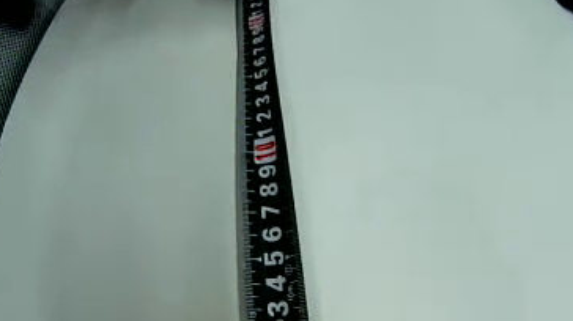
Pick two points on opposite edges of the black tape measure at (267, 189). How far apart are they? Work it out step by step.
Physical size: about 2.3 cm
Edge pixels: (239, 193), (292, 187)
Apparent size = sqrt((292 - 239)^2 + (193 - 187)^2) = 53 px
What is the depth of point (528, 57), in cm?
19.9
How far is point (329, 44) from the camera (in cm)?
19.2
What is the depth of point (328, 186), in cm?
15.7
